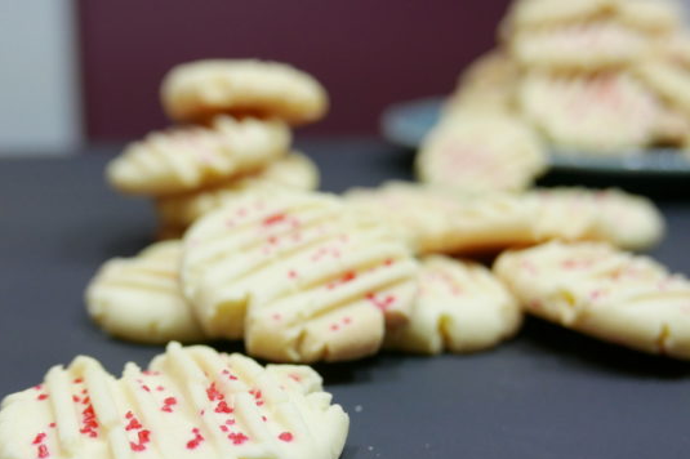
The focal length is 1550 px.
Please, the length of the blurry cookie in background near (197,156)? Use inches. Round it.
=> About 2 inches
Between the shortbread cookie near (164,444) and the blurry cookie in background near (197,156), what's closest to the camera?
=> The shortbread cookie
